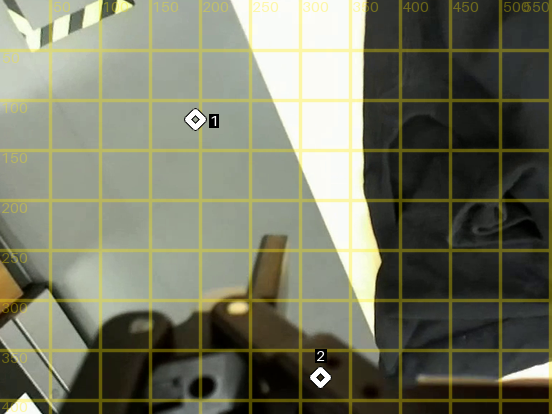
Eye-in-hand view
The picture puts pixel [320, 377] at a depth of 8.5 cm.
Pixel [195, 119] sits 164.5 cm from the camera.
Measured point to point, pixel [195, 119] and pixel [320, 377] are 160.8 cm apart.
